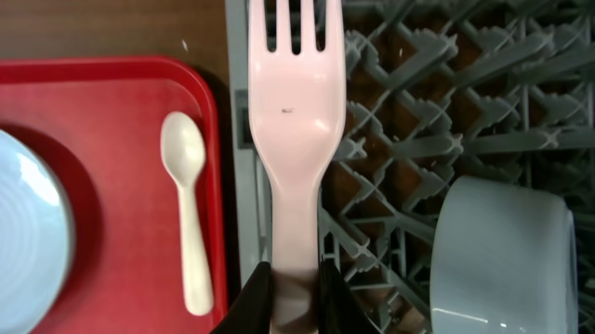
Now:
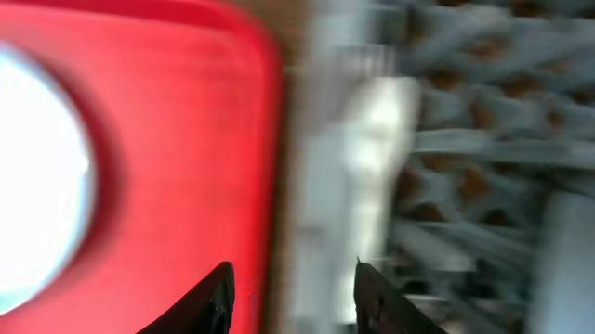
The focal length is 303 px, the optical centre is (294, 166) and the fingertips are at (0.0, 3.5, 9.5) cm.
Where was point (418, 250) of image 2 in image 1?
[342, 244]
